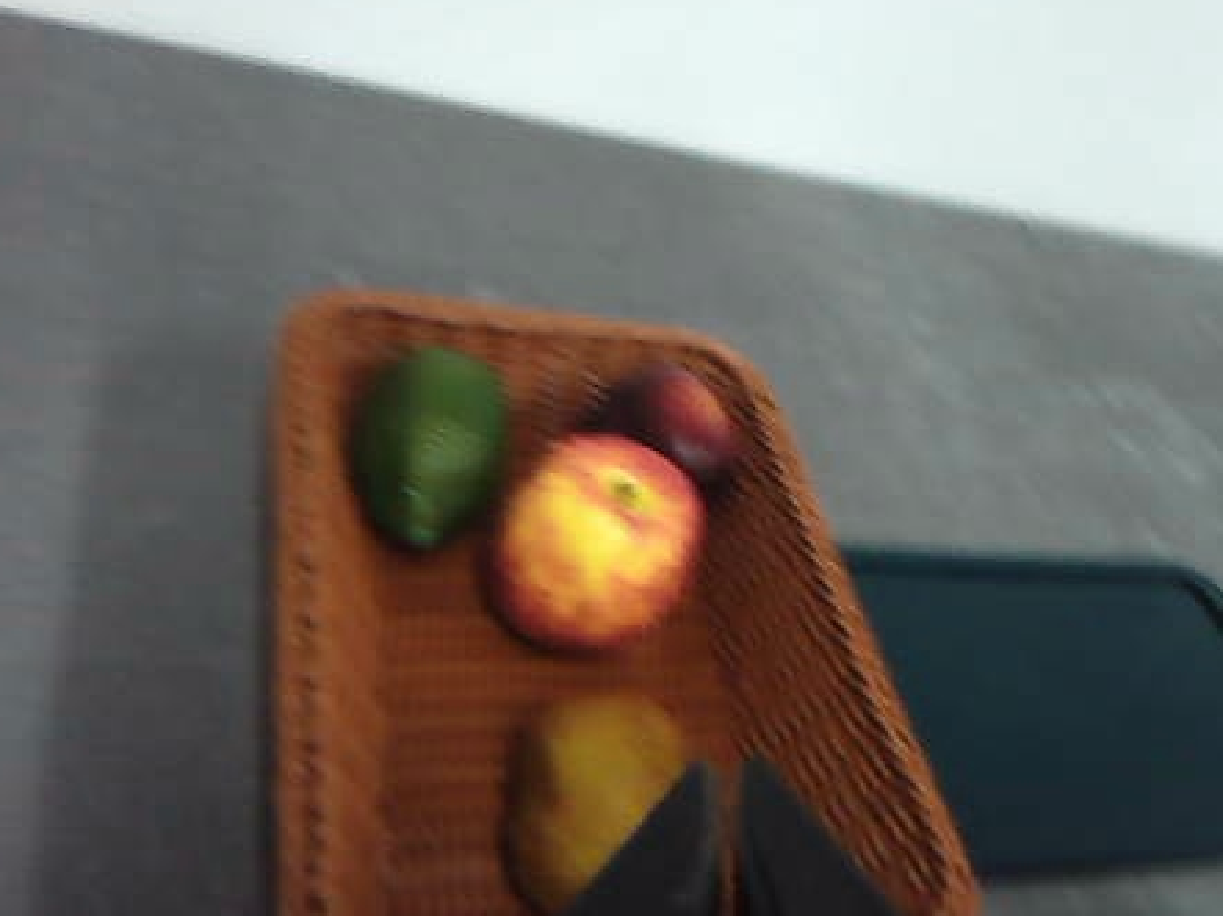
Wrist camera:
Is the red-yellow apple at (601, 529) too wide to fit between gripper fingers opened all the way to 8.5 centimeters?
No.
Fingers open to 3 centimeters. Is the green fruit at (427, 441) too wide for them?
Yes.
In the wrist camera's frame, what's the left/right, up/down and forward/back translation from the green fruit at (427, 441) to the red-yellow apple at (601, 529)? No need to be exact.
6 centimeters to the right; 3 centimeters down; 2 centimeters back.
